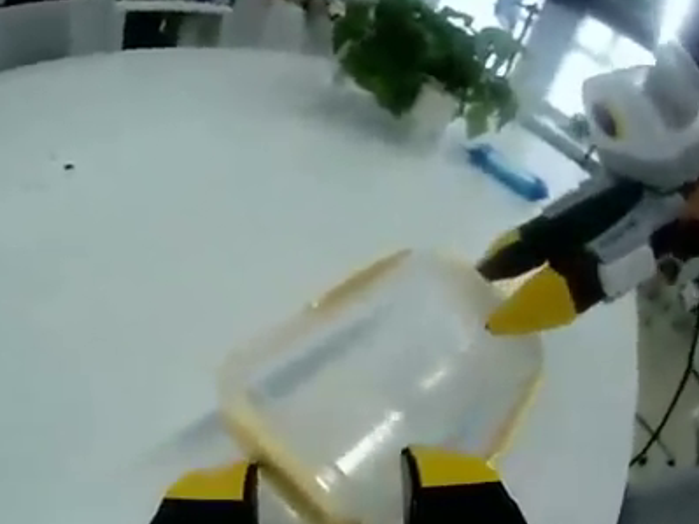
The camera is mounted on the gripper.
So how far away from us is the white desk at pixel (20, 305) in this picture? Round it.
17 cm

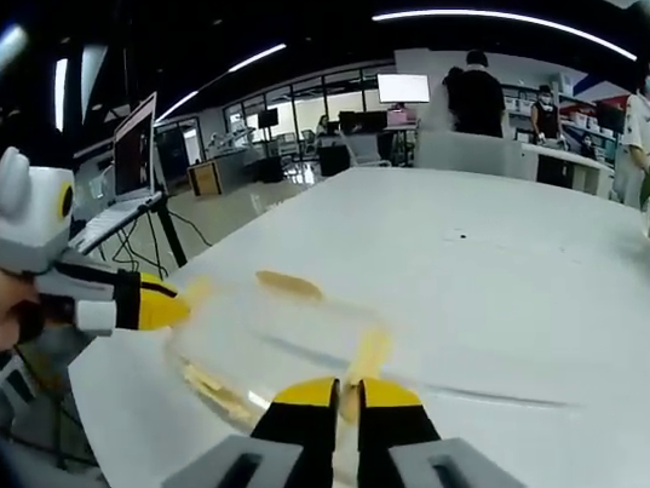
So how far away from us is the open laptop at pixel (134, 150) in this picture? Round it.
47 cm

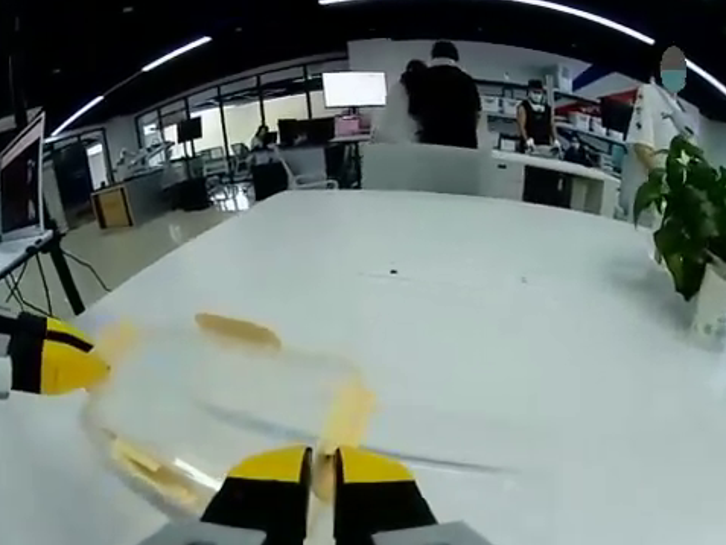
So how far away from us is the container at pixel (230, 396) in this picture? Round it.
22 cm

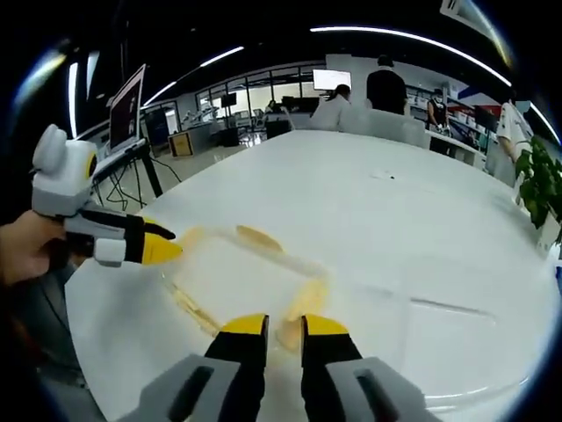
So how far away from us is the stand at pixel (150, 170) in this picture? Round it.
53 cm

